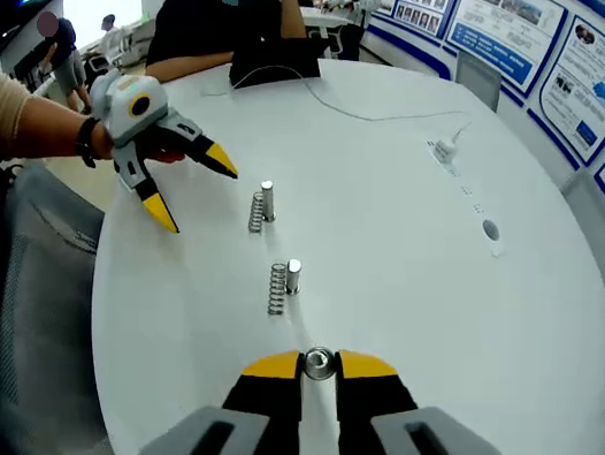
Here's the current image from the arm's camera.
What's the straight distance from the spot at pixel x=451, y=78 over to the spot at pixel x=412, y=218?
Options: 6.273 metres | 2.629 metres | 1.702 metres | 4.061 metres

2.629 metres

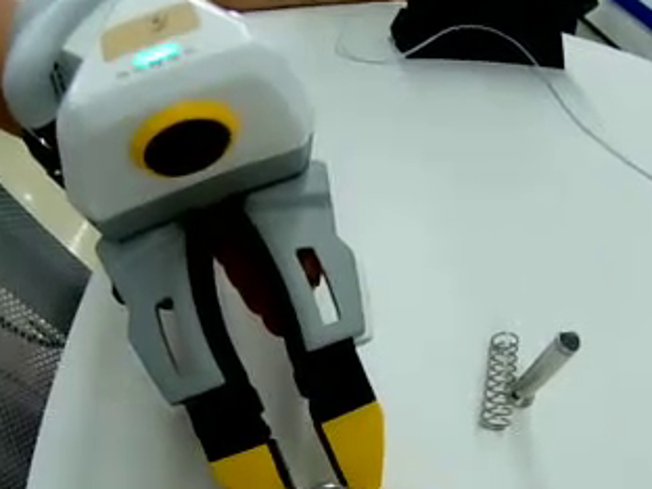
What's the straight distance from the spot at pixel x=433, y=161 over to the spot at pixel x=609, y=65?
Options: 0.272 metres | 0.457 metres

0.457 metres

